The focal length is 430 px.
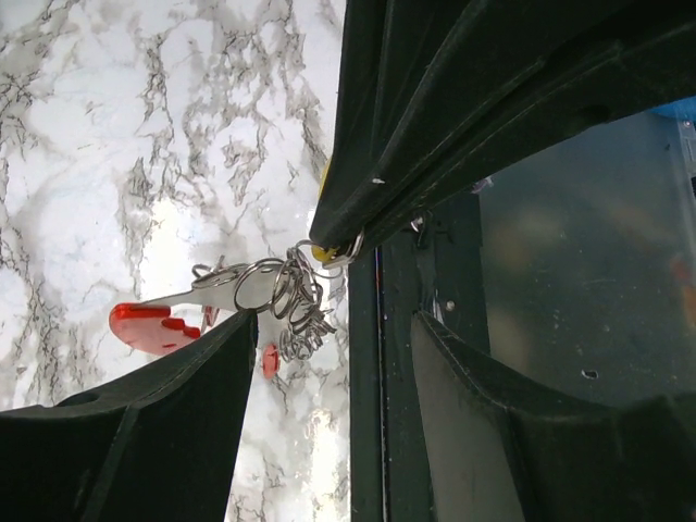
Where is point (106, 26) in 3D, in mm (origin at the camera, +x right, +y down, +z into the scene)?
(-248, -242, 426)

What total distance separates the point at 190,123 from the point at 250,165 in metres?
0.072

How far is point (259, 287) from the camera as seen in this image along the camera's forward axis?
0.166 m

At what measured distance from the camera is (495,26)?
0.074 m

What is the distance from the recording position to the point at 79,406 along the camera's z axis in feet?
0.226

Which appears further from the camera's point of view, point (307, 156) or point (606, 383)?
point (606, 383)

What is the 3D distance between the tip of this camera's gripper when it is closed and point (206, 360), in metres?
0.058

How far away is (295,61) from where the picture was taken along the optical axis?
0.483 m

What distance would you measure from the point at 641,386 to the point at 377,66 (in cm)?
56.3

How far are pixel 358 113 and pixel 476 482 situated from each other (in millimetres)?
102

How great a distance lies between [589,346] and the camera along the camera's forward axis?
0.509m

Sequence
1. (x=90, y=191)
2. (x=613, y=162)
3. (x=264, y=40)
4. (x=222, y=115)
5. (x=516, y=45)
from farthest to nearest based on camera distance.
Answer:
1. (x=613, y=162)
2. (x=264, y=40)
3. (x=222, y=115)
4. (x=90, y=191)
5. (x=516, y=45)

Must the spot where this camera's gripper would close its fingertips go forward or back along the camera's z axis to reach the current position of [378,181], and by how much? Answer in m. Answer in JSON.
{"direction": "back", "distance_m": 0.041}

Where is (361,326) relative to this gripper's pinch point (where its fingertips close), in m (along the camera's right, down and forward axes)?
(0.017, 0.043, 0.288)

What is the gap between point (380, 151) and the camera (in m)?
0.110

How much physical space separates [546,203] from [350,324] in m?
0.307

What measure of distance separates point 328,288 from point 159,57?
29.6cm

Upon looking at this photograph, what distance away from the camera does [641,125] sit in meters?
0.637

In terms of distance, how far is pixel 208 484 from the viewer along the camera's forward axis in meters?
0.099

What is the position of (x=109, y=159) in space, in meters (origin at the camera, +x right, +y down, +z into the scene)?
(-0.227, -0.100, 0.396)

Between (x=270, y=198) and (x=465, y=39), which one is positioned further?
(x=270, y=198)

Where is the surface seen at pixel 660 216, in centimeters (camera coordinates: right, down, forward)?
(44.3, -7.0, 60.2)

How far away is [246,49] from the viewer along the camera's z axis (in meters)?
0.468

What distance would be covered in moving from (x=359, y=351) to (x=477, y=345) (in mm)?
133

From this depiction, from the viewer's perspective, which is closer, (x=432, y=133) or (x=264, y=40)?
(x=432, y=133)

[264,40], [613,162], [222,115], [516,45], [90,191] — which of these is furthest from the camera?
[613,162]

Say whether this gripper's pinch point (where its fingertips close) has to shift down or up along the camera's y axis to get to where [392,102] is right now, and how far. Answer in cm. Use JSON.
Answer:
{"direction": "up", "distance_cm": 6.1}
